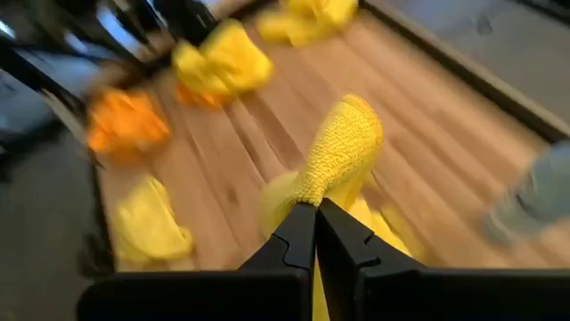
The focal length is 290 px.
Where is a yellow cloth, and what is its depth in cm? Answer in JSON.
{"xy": [153, 239], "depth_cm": 50.9}
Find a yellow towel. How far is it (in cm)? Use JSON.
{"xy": [309, 19], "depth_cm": 68.7}
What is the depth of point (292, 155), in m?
0.553
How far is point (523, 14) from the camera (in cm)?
163.6
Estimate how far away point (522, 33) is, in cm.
158.1
